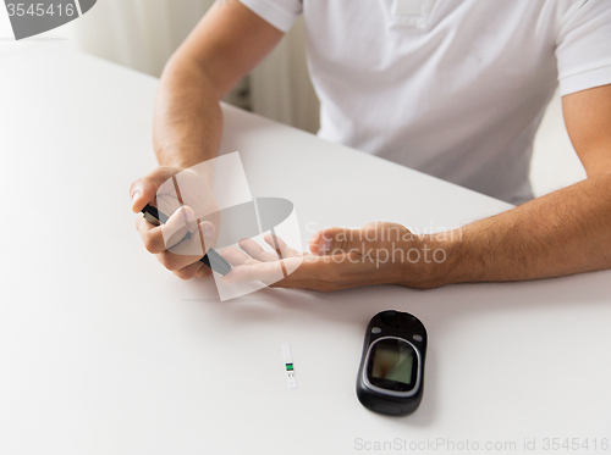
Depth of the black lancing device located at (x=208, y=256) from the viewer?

about 25.9 inches

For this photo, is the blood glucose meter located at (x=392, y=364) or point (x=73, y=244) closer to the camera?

the blood glucose meter located at (x=392, y=364)

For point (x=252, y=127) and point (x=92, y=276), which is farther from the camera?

point (x=252, y=127)

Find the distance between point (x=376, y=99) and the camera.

about 37.3 inches

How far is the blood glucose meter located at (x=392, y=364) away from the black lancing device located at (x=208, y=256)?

about 7.8 inches

